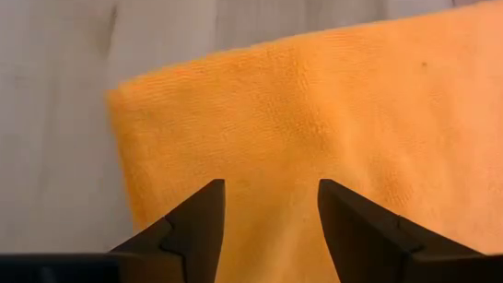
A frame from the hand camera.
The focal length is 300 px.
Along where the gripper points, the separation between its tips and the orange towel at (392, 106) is 54 millimeters.
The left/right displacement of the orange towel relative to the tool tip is 64 millimeters right.
